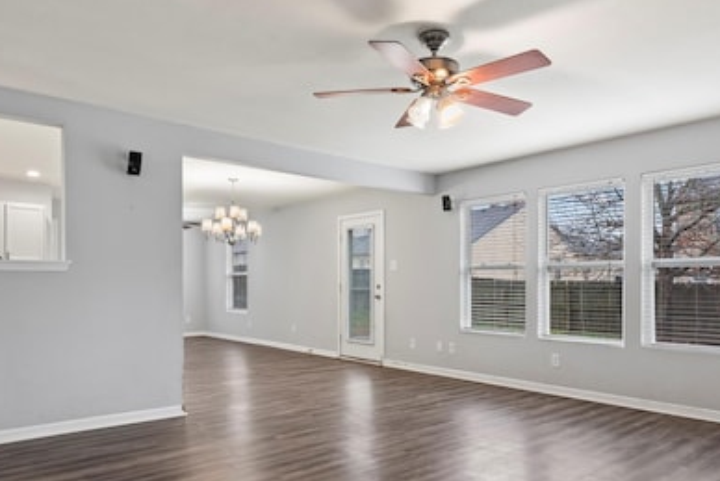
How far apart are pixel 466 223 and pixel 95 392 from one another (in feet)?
14.0

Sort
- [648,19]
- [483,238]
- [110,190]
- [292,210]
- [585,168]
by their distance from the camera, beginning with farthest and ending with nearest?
1. [292,210]
2. [483,238]
3. [585,168]
4. [110,190]
5. [648,19]

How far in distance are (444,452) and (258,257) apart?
7151mm

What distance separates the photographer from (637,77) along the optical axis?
3.63 m

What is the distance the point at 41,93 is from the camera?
420 centimetres

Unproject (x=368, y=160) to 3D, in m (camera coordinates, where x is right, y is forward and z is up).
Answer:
(0.11, 6.14, 0.86)

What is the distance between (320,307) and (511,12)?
6.52 meters

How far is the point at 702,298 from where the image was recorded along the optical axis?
178 inches

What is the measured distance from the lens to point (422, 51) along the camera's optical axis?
10.7 ft

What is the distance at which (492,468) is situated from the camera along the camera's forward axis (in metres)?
3.22

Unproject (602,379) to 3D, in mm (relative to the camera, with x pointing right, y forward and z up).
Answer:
(2317, 5076, -1331)

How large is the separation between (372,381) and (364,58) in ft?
12.9

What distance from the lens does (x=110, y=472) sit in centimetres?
327

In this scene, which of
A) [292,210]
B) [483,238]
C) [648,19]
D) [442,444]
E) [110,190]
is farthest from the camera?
[292,210]

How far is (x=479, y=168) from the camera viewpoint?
6.41 metres

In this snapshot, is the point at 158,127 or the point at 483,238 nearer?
the point at 158,127

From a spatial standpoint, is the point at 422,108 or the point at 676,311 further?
the point at 676,311

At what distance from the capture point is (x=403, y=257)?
7.40 meters

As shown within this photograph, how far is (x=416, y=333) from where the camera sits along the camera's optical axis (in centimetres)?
712

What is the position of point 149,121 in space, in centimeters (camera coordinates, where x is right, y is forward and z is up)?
(-171, 473, 95)

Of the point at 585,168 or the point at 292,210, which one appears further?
the point at 292,210

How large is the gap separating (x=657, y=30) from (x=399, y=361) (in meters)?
5.25

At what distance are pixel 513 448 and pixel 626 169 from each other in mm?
2873
